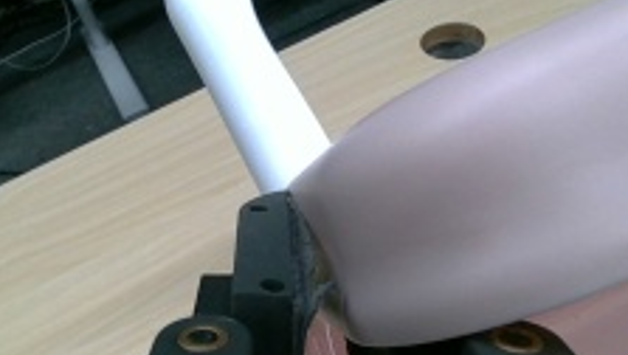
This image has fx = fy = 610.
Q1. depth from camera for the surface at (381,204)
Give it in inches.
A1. 2.9 inches

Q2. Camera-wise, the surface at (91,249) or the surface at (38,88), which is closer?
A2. The surface at (91,249)

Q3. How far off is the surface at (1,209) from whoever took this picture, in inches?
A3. 17.5 inches

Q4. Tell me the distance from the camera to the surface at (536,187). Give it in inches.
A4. 2.7 inches

